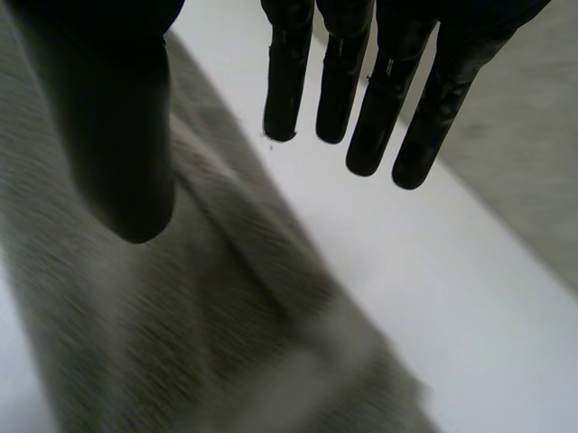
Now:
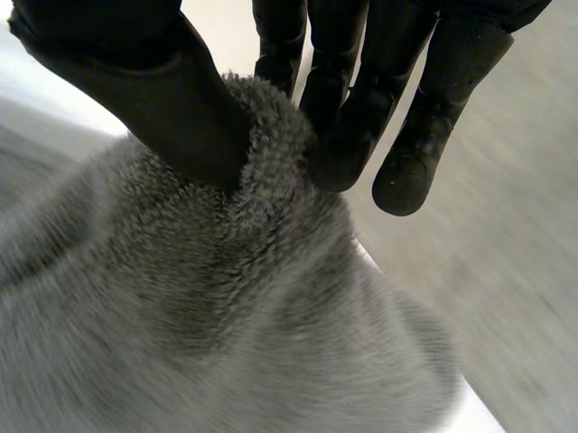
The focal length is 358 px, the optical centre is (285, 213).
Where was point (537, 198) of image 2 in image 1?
out of view
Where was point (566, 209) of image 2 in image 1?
out of view
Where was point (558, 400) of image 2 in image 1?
[494, 134]
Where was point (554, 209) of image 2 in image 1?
out of view
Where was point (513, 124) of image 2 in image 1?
out of view
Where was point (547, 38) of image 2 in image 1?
out of view
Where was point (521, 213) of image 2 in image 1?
out of view
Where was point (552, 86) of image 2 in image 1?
out of view
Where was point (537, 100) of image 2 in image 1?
out of view
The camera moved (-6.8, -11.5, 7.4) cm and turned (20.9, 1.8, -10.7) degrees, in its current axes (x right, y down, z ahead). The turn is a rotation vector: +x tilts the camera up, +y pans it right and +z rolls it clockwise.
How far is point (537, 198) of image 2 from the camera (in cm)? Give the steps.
In image 1: out of view, so can't triangulate
Depth by eye ≈ 54.3 cm
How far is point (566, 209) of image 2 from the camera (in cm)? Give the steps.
In image 1: out of view, so can't triangulate
Depth by eye ≈ 51.9 cm
